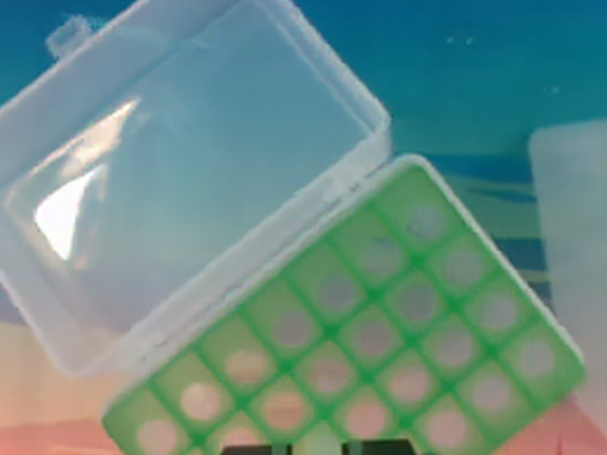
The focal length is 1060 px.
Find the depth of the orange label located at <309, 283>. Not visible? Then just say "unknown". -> unknown
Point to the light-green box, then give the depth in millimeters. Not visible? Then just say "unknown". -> <355, 343>, 314 millimetres
